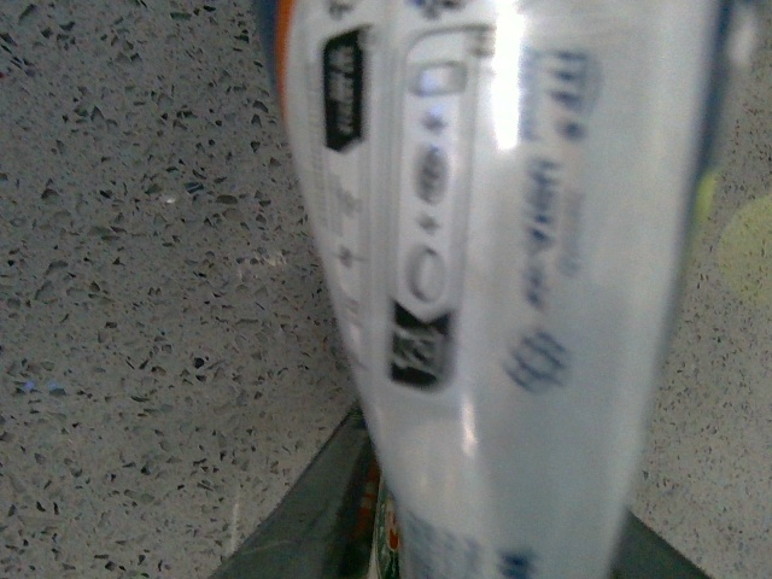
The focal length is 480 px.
you're the gripper. is the can near (483, 278) less than 8.5 centimeters from your fingertips? Yes or no?
Yes.

